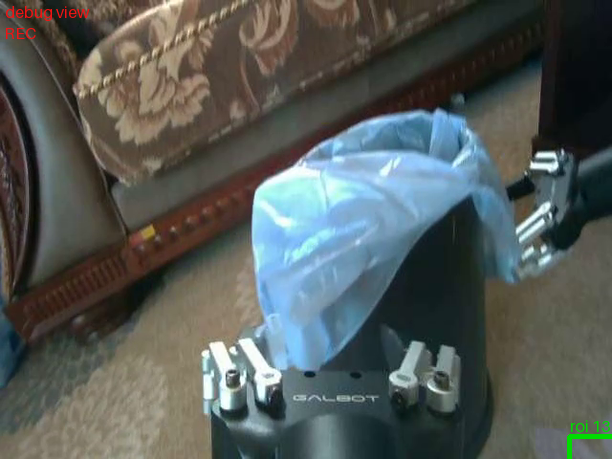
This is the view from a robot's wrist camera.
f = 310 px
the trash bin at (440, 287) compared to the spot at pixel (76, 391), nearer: the trash bin at (440, 287)
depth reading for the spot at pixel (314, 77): 70.8 cm
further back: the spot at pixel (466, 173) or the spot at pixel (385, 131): the spot at pixel (385, 131)
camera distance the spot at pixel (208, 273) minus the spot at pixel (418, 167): 58.0 cm
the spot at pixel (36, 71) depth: 59.2 cm
